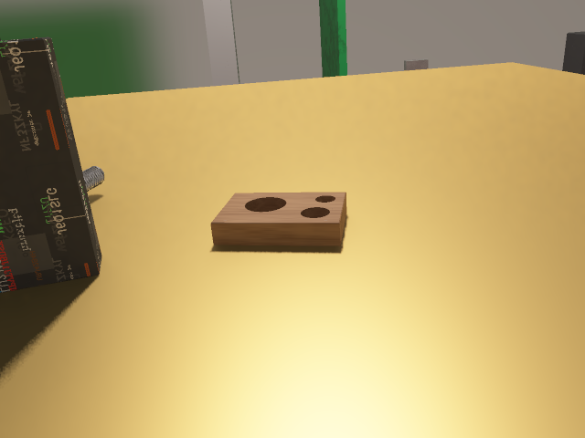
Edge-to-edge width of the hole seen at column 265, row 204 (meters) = 0.027
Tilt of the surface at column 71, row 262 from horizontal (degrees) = 90
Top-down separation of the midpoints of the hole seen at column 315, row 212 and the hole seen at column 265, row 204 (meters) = 0.037
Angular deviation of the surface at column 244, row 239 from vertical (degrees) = 0
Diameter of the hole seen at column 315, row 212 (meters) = 0.018
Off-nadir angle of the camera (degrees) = 68
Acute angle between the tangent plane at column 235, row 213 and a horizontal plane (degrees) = 0
